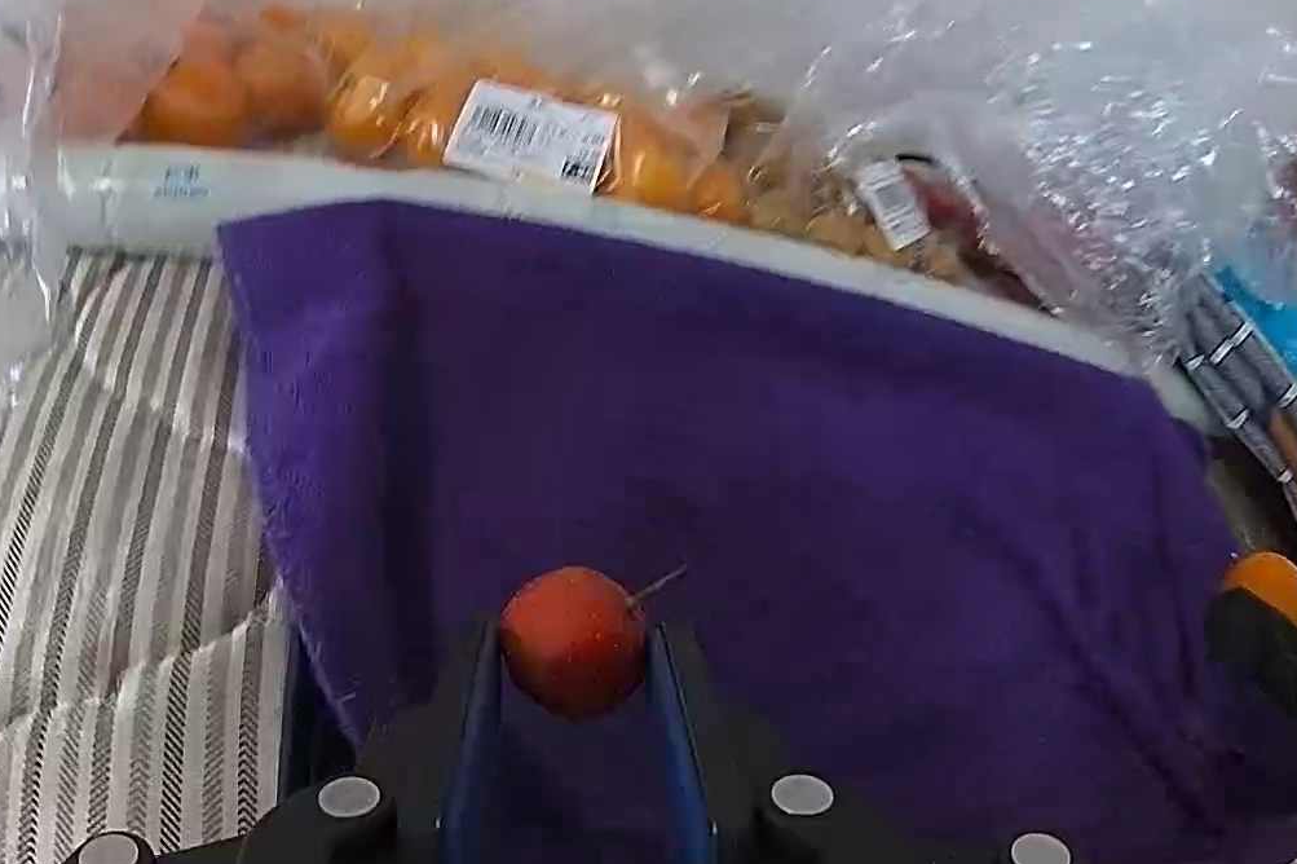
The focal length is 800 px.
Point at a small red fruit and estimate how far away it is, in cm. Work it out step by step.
Location: (574, 639)
Endpoints: (561, 568), (591, 717)
Apparent size = sqrt((591 - 561)^2 + (717 - 568)^2) = 152 px
True size: about 2.4 cm
Distance = focal length * true size / apparent size = 800 * 2.4 / 152 = 12.6 cm
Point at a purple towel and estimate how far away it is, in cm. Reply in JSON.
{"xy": [714, 452], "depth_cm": 22.6}
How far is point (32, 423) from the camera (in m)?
0.18
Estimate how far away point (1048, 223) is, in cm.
30.4
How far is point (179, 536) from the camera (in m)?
0.17
